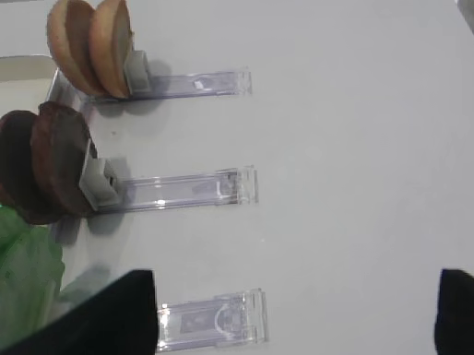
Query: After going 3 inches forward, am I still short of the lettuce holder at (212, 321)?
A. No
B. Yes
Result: B
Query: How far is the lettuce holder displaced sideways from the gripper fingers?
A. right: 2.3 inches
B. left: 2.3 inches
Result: B
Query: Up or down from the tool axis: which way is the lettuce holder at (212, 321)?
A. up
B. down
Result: B
